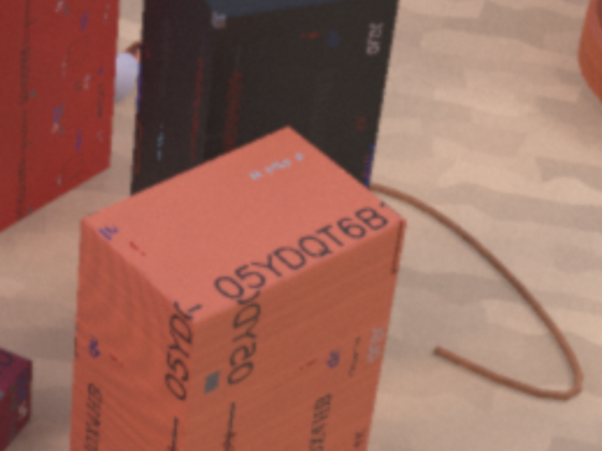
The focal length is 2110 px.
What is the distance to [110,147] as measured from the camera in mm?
1024

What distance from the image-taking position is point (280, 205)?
29.57 inches

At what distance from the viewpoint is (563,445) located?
0.920 meters

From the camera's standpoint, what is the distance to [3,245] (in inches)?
38.62

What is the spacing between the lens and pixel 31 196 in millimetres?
992

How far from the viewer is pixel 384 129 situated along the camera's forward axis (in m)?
1.080

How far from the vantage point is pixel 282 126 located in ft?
2.710

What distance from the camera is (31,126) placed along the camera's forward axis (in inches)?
37.94

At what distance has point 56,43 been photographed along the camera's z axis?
947mm
